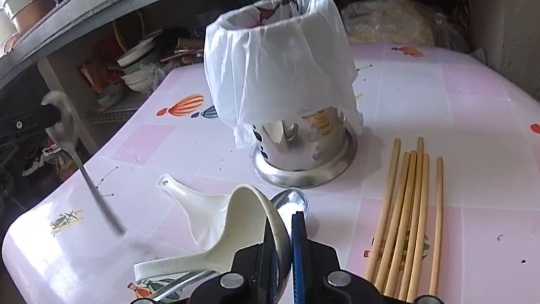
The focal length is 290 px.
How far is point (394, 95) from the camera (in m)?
0.381
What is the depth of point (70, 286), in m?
0.228
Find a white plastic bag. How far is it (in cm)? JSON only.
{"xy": [278, 59], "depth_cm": 21.1}
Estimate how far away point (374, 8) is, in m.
0.513
